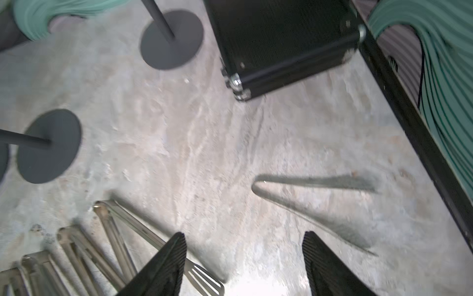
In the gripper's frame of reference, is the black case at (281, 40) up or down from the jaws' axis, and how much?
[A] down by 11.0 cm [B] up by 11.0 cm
[B]
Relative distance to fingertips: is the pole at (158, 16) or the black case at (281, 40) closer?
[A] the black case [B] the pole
[A]
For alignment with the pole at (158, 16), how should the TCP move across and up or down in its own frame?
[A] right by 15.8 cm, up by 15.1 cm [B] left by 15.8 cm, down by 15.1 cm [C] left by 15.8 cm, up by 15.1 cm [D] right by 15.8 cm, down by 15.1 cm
[C]
